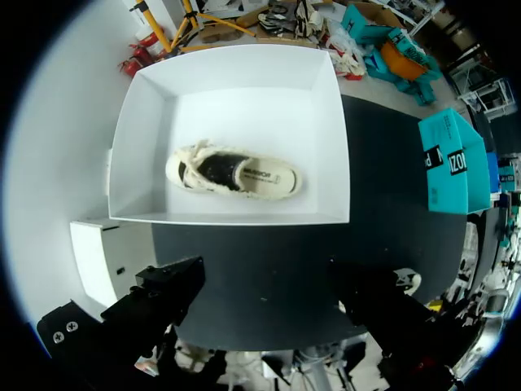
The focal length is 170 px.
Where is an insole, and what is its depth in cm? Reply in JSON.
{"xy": [269, 178], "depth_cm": 31.2}
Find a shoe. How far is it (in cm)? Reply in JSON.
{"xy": [199, 167], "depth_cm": 28.1}
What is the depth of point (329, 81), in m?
0.230
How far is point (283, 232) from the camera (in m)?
0.347
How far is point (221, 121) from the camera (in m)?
0.337
